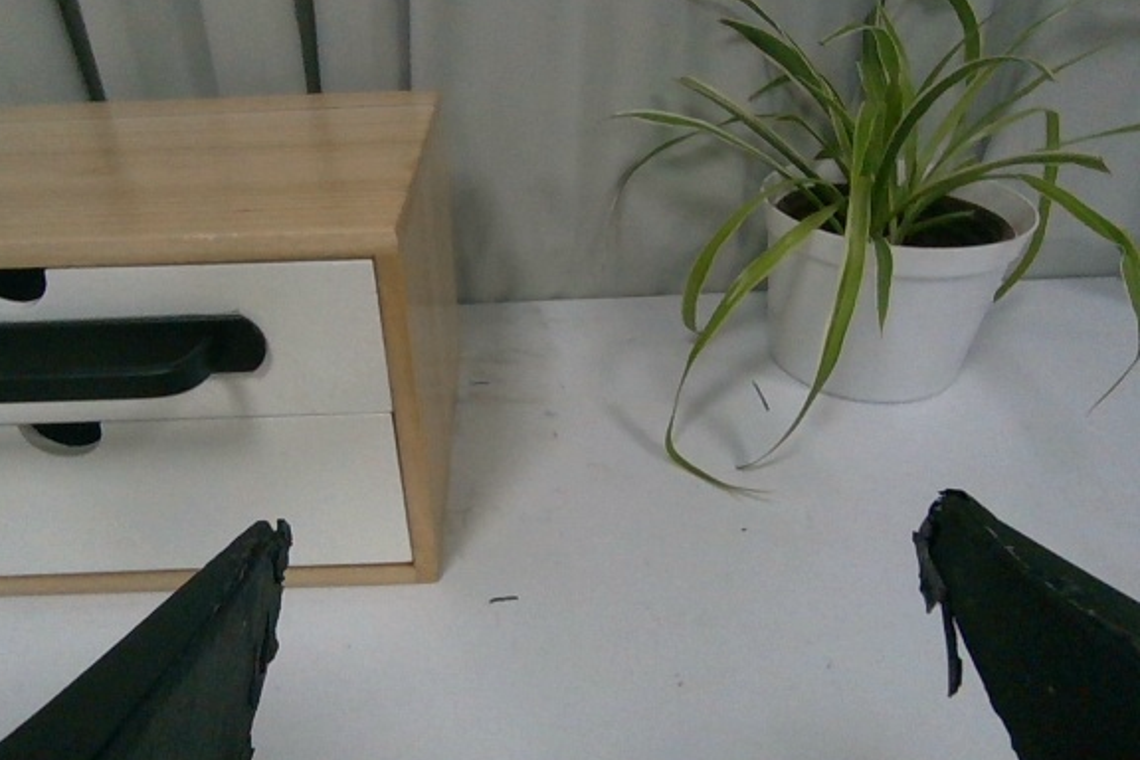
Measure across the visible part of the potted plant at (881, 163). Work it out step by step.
Actual span ≈ 29.2 cm
Edges: (877, 2), (888, 399)
Span in the image = sqrt((888 - 877)^2 + (399 - 2)^2) = 397 px
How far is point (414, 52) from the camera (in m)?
0.586
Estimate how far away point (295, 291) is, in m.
0.338
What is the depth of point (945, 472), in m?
0.510
